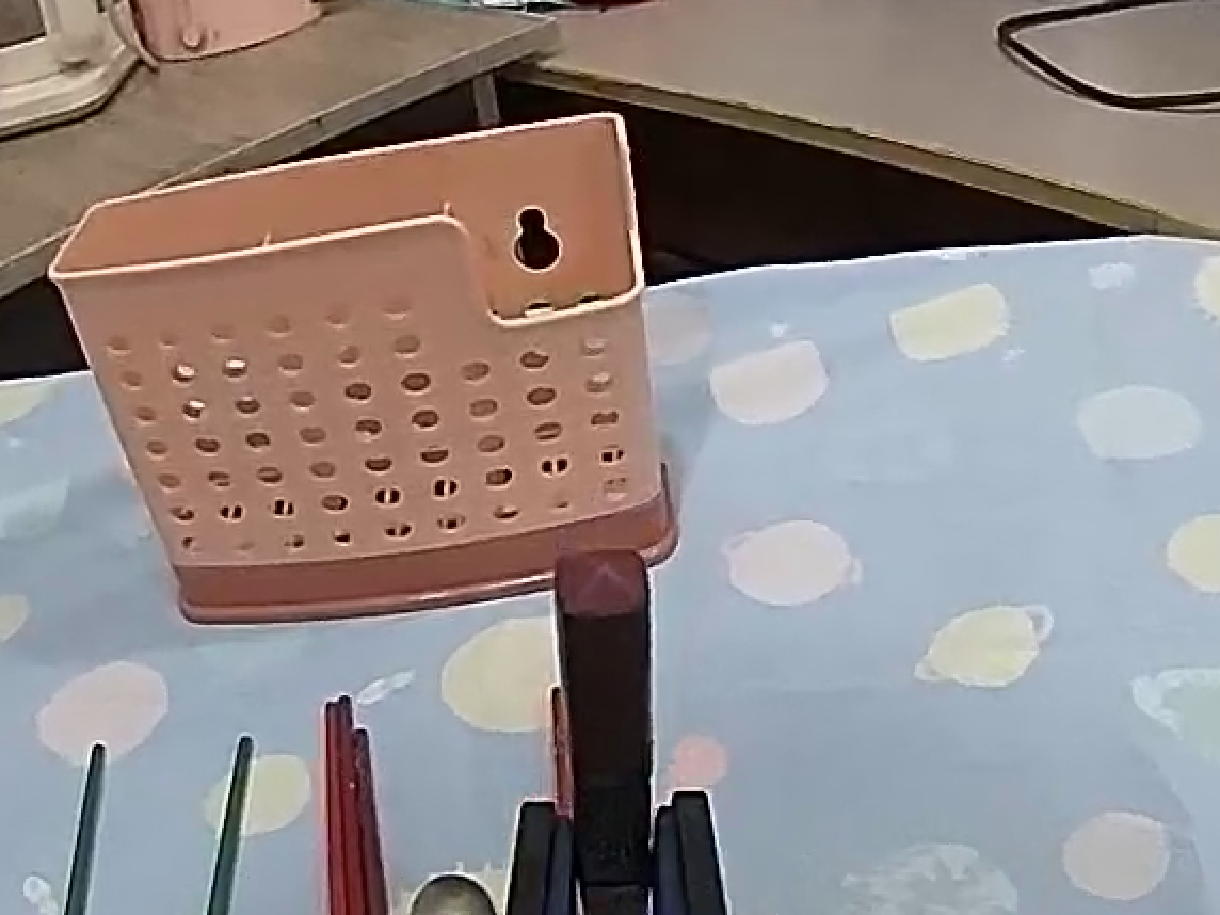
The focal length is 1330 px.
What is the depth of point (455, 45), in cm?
84.0
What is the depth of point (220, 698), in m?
0.44
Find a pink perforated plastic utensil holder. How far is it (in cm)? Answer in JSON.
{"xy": [376, 412], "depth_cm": 41.9}
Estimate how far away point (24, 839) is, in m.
0.40
